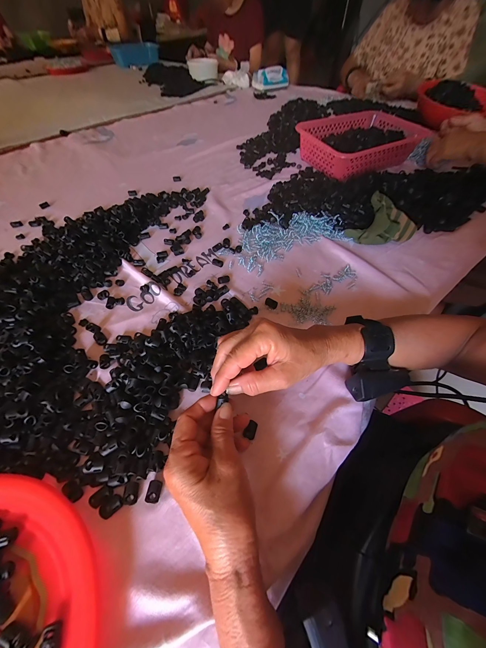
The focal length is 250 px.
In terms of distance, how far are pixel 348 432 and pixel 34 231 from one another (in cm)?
68.0

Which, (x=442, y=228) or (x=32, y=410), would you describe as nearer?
(x=32, y=410)

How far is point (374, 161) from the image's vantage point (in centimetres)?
60.2

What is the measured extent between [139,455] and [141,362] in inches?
4.31

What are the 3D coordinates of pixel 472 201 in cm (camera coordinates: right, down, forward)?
(49.3, -26.3, 52.8)

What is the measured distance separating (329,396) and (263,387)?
0.362 ft

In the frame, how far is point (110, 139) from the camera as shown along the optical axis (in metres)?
0.798

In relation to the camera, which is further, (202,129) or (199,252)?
(202,129)

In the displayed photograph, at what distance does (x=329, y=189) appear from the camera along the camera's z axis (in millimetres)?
554

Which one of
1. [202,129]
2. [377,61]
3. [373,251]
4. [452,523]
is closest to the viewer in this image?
[452,523]

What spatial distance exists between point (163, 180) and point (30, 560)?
0.710 metres

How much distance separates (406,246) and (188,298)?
0.427 meters

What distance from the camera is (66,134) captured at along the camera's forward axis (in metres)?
0.797

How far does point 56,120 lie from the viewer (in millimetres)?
817

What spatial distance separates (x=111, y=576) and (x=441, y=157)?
3.104 ft

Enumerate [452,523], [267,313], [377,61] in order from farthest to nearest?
[377,61] → [267,313] → [452,523]

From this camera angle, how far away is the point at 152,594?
0.693 feet

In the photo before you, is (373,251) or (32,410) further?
(373,251)

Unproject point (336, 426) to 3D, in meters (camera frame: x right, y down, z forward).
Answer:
(0.111, 0.122, 0.291)

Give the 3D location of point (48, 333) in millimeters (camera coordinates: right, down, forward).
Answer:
(-278, 14, 351)

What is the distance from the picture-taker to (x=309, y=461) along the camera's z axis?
26.7 cm

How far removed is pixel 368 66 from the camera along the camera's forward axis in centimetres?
103.7

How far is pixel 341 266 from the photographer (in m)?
0.446
